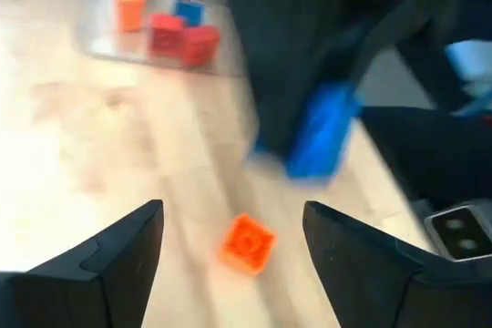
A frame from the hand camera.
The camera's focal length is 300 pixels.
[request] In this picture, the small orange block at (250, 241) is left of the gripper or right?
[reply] right
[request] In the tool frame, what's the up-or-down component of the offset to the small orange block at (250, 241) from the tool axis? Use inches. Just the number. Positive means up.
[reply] -2.8
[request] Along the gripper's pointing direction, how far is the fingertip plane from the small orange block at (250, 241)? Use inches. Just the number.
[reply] 3.5
